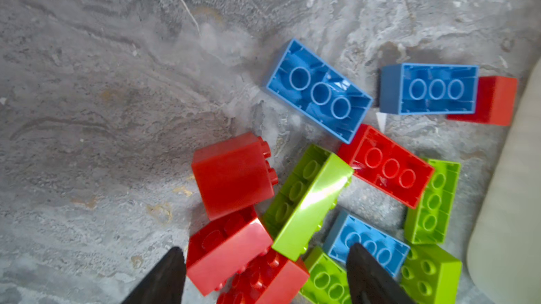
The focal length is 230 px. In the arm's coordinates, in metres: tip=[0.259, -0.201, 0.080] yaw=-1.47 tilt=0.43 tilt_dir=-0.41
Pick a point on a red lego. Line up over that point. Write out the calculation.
Red lego: pixel (384, 165)
Going straight down, the gripper lands at: (244, 208)
Error right in the picture ≈ 0.096 m
Error up in the picture ≈ 0.018 m
Picture right, in the arm's axes = (cos(yaw), sin(yaw)) = (cos(-1.47), sin(-1.47)) = (0.101, -0.995)
Picture up, in the arm's axes = (-sin(yaw), cos(yaw)) = (0.995, 0.101)
Move = error right * picture right + error up * picture up = 0.096 * (0.101, -0.995) + 0.018 * (0.995, 0.101) = (0.028, -0.094) m
New position = tip + move = (0.259, -0.201) + (0.028, -0.094) = (0.287, -0.295) m
Distance to move = sqrt(0.028^2 + (-0.094)^2) = 0.098 m
Lined up to begin with (within 0.02 m)? 0.098 >= 0.02, so no
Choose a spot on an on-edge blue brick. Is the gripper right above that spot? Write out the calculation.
On-edge blue brick: pixel (349, 232)
Going straight down, the gripper lands at: (244, 208)
Error right in the picture ≈ 0.080 m
Error up in the picture ≈ -0.030 m
Picture right, in the arm's axes = (cos(yaw), sin(yaw)) = (cos(-1.47), sin(-1.47)) = (0.101, -0.995)
Picture up, in the arm's axes = (-sin(yaw), cos(yaw)) = (0.995, 0.101)
Move = error right * picture right + error up * picture up = 0.080 * (0.101, -0.995) + (-0.030) * (0.995, 0.101) = (-0.022, -0.083) m
New position = tip + move = (0.259, -0.201) + (-0.022, -0.083) = (0.237, -0.284) m
Distance to move = sqrt((-0.022)^2 + (-0.083)^2) = 0.086 m
Lined up (within 0.02 m)? 0.086 >= 0.02, so no
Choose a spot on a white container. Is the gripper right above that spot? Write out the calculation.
White container: pixel (538, 243)
Going straight down, the gripper lands at: (244, 208)
Error right in the picture ≈ 0.194 m
Error up in the picture ≈ -0.030 m
Picture right, in the arm's axes = (cos(yaw), sin(yaw)) = (cos(-1.47), sin(-1.47)) = (0.101, -0.995)
Picture up, in the arm's axes = (-sin(yaw), cos(yaw)) = (0.995, 0.101)
Move = error right * picture right + error up * picture up = 0.194 * (0.101, -0.995) + (-0.030) * (0.995, 0.101) = (-0.010, -0.196) m
New position = tip + move = (0.259, -0.201) + (-0.010, -0.196) = (0.249, -0.397) m
Distance to move = sqrt((-0.010)^2 + (-0.196)^2) = 0.196 m
Lined up (within 0.02 m)? 0.196 >= 0.02, so no
